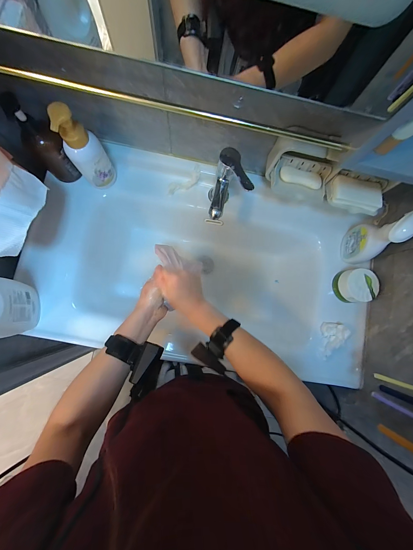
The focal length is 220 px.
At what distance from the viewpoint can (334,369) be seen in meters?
0.578

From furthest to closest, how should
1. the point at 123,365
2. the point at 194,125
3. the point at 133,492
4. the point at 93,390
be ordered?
the point at 194,125 > the point at 123,365 > the point at 93,390 > the point at 133,492

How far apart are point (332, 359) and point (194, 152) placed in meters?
0.633

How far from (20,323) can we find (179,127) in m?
0.532

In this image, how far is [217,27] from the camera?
504 mm

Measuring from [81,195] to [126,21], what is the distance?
42.7cm

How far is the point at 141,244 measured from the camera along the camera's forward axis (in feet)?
2.258

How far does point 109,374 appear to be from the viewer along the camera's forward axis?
1.199 ft

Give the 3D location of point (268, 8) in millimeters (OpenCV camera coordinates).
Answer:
(151, -656, 547)

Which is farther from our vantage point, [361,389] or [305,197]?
[361,389]

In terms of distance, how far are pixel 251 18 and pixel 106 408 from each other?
94.2cm

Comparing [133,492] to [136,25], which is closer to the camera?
[133,492]

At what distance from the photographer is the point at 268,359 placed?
36.8 centimetres

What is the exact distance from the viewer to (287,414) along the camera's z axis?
31.3cm

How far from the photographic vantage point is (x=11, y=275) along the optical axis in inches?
20.95

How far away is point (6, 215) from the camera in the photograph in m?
0.405

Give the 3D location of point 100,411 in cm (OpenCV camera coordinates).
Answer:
(-16.9, 21.8, 35.5)

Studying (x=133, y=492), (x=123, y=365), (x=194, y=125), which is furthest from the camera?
(x=194, y=125)

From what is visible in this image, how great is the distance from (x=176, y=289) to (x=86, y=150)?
1.150 feet

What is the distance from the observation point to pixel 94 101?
440mm

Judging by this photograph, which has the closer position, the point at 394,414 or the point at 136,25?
the point at 394,414

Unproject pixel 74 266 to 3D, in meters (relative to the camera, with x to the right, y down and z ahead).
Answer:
(-0.337, -0.023, 0.571)

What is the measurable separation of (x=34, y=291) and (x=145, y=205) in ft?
1.168
